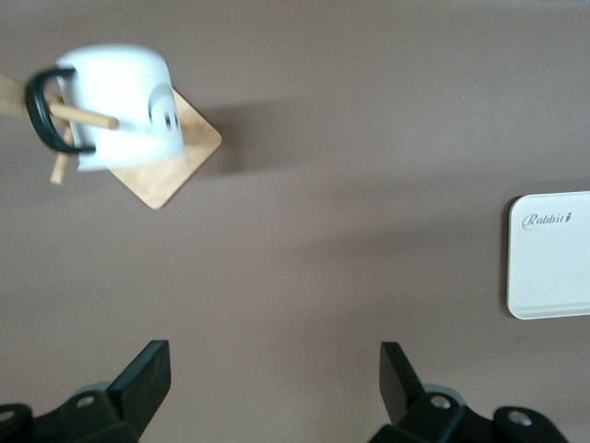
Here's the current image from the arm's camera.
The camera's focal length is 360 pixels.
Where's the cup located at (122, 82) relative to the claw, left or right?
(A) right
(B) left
B

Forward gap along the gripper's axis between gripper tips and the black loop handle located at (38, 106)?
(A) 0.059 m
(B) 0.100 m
B

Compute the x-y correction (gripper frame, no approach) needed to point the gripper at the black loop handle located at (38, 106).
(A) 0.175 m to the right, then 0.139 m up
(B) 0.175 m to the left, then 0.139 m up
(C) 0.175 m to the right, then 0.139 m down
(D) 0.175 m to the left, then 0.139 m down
B

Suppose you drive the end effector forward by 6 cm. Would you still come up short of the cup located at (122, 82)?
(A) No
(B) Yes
B

